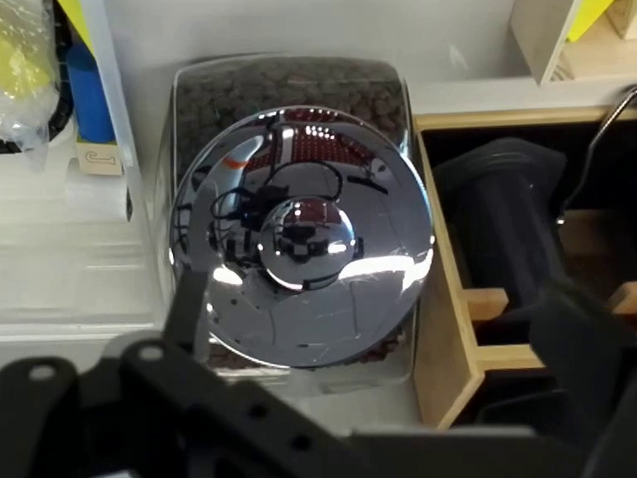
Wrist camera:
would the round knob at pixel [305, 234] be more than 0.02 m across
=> Yes
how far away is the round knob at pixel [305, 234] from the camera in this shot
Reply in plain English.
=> 0.282 m.
